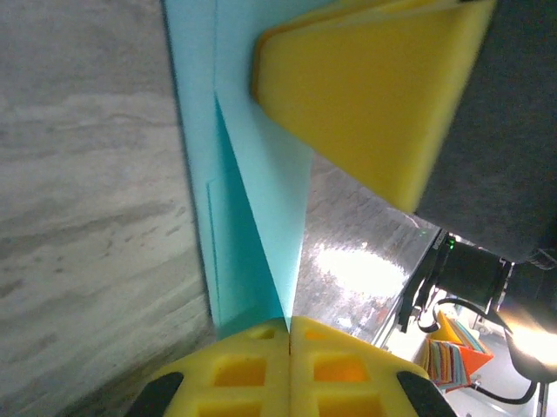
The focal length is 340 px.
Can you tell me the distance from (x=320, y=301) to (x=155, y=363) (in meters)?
0.088

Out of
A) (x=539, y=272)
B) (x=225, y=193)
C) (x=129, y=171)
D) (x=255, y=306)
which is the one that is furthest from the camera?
(x=539, y=272)

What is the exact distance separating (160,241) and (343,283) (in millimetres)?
120

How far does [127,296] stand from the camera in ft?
0.214

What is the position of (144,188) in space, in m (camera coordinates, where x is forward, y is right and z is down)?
(0.061, -0.025, -0.004)

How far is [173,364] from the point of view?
6.7 centimetres

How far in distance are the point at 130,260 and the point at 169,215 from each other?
1.1cm

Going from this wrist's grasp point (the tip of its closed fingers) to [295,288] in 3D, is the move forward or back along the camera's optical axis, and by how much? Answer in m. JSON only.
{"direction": "forward", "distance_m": 0.032}

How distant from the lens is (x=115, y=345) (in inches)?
2.62

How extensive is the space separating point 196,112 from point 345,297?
142 millimetres

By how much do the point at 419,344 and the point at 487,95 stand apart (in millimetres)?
675

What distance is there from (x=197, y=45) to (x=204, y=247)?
42mm

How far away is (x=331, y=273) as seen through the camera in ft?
0.498

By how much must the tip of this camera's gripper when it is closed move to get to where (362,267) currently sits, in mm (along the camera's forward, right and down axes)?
(97, 43, -3)

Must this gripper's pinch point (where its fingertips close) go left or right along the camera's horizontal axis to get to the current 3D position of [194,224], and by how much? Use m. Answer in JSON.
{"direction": "left", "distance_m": 0.020}

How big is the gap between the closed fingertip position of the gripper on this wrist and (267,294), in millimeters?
16

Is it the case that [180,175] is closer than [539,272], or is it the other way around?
[180,175]

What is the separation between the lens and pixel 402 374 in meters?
0.062

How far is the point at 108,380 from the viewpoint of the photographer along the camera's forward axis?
6.8cm

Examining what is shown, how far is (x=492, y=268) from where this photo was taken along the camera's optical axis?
1.187 ft

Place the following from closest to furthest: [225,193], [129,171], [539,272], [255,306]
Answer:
1. [129,171]
2. [225,193]
3. [255,306]
4. [539,272]

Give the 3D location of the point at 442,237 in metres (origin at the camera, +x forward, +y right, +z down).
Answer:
(0.395, 0.186, 0.033)

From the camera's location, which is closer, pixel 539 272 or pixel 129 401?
pixel 129 401

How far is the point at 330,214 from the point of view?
0.429ft

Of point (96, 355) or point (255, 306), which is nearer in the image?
point (96, 355)

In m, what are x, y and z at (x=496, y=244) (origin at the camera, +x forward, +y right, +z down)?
(0.066, 0.042, 0.007)

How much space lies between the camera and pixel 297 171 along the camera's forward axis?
0.101m
